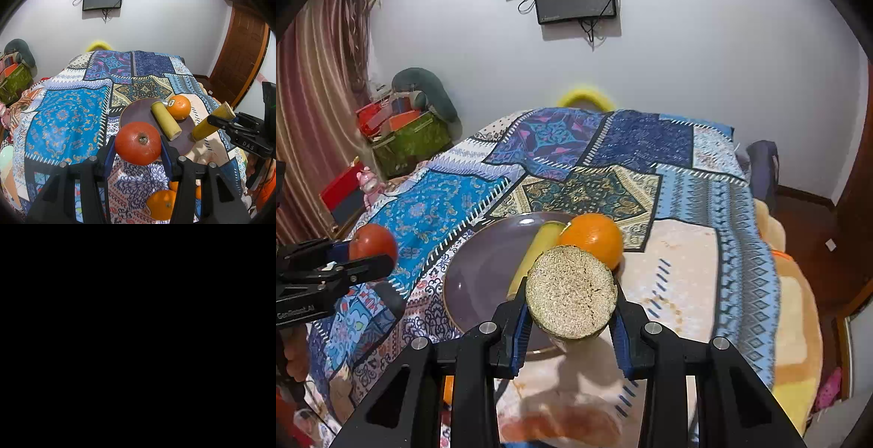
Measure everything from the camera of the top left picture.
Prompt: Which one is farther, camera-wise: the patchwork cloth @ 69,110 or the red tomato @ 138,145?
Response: the patchwork cloth

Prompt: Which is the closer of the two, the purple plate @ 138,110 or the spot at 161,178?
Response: the spot at 161,178

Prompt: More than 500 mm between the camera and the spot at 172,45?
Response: yes

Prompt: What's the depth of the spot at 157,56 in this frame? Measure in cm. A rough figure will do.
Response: 52 cm

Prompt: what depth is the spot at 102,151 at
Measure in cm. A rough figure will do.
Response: 9 cm

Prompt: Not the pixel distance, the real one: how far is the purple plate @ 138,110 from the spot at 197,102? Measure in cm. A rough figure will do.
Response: 23 cm

